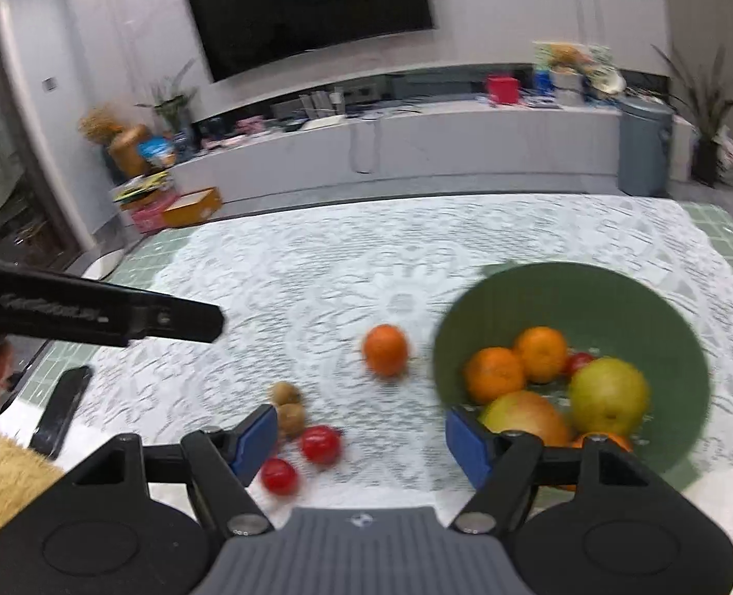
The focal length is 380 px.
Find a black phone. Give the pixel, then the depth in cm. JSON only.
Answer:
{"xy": [61, 410], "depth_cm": 37.5}

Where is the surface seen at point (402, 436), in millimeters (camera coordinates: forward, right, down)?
(288, 28, 108)

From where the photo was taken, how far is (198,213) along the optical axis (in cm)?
193.2

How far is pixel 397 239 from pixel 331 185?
145.5cm

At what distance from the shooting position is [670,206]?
1.546ft

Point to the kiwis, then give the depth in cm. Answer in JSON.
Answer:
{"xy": [291, 410], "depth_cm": 30.2}

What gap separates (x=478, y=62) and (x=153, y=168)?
1958mm

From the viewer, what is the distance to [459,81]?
5.518ft

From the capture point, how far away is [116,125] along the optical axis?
6.651ft

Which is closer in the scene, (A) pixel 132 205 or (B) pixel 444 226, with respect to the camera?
(B) pixel 444 226

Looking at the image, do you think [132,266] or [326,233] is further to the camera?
[132,266]

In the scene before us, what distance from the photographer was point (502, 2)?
1311 millimetres

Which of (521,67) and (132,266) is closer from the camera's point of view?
(132,266)

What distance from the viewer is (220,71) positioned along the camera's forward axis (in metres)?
1.732

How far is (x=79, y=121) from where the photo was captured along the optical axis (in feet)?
6.122

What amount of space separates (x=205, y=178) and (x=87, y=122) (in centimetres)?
105.8

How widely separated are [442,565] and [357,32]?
76.47 inches

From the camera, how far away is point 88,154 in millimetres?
2150

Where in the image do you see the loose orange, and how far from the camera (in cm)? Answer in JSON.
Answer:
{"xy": [385, 349], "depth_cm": 32.0}

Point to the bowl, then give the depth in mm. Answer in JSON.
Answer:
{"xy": [601, 294], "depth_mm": 273}

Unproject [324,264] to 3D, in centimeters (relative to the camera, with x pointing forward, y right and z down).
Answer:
(51.2, -5.5, -4.4)
